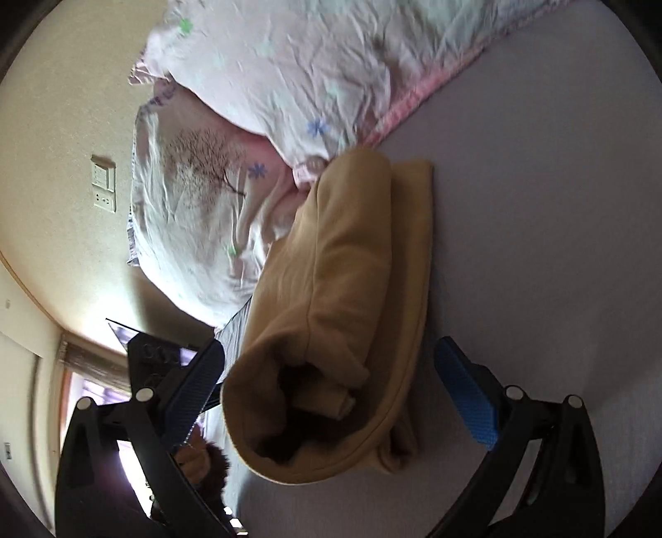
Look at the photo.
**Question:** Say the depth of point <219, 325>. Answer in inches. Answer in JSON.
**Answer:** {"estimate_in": 24.2}

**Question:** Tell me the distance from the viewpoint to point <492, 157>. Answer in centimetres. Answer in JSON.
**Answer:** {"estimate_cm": 12.4}

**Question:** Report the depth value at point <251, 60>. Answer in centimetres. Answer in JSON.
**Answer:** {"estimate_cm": 16.5}

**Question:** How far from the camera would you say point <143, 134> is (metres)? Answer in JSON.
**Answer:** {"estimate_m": 0.259}

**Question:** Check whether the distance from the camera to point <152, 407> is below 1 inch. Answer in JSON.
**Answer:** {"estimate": false}

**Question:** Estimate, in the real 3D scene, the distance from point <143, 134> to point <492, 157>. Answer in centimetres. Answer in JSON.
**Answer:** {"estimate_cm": 42.3}

